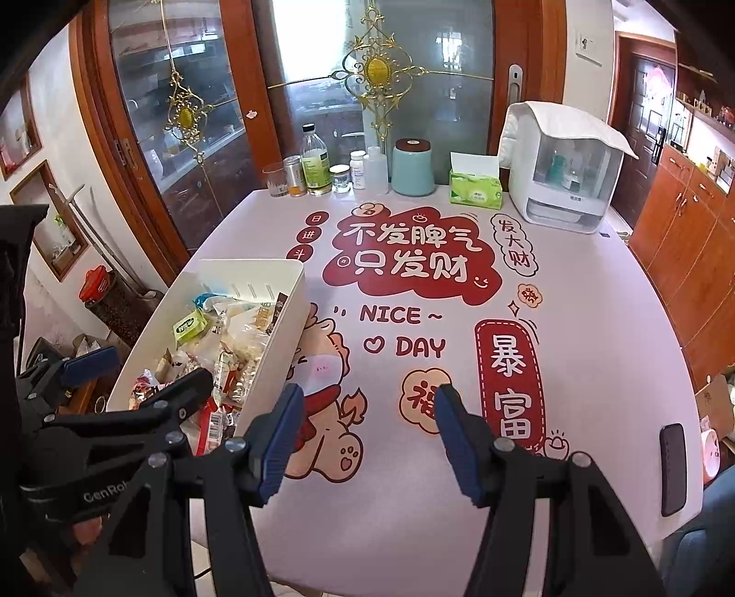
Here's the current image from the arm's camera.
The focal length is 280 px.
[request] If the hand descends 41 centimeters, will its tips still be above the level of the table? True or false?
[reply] False.
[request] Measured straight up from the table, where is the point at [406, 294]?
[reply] Approximately 0.0 centimeters.
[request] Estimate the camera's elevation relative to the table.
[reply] Approximately 33.7 centimeters.
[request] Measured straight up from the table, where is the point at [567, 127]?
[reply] Approximately 26.0 centimeters.
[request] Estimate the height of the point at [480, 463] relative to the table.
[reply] Approximately 25.3 centimeters.
